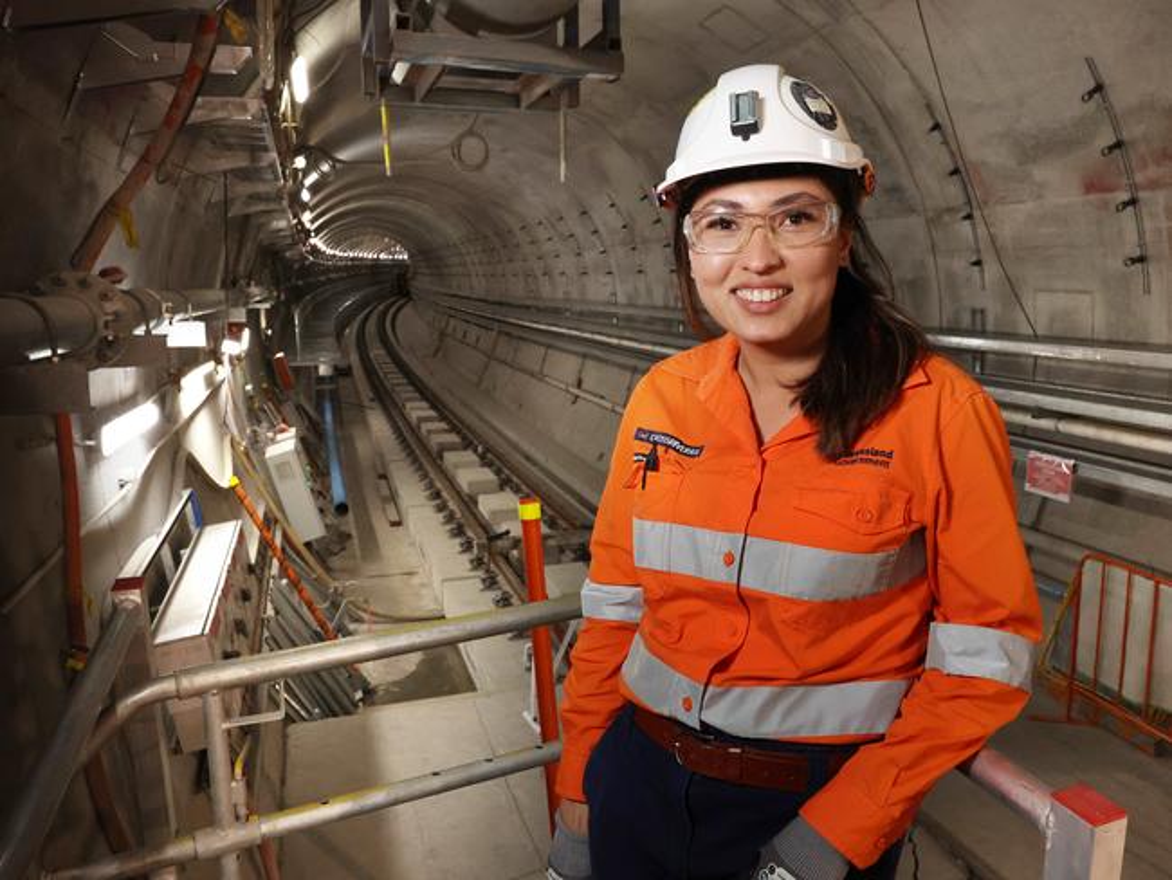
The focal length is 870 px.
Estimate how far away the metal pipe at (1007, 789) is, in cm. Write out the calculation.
Endpoints: (963, 764), (1049, 830)
Real size ≈ 19.0 cm
Size in pixels = √((1049 − 963)² + (830 − 764)²) = 108 px
Depth = focal length × real size / size in pixels = 870 × 19.0 / 108 = 153.1 cm
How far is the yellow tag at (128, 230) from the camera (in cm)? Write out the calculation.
Endpoints: (123, 207), (134, 249)
Real size ≈ 17.1 cm
Size in pixels = √((134 − 123)² + (249 − 207)²) = 43 px
Depth = focal length × real size / size in pixels = 870 × 17.1 / 43 = 346.0 cm
